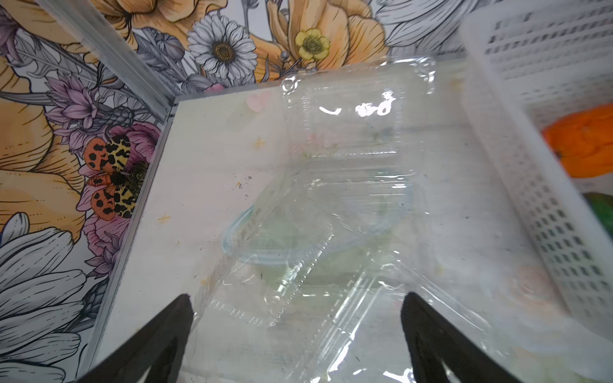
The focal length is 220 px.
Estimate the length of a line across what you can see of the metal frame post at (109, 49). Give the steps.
Actual size ≈ 5.5 cm
Edges: (100, 60), (122, 37)
Size in the image = √((122 - 100)² + (60 - 37)²) = 32 px
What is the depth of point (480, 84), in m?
0.24
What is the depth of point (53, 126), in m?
0.32
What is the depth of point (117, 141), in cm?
40.3
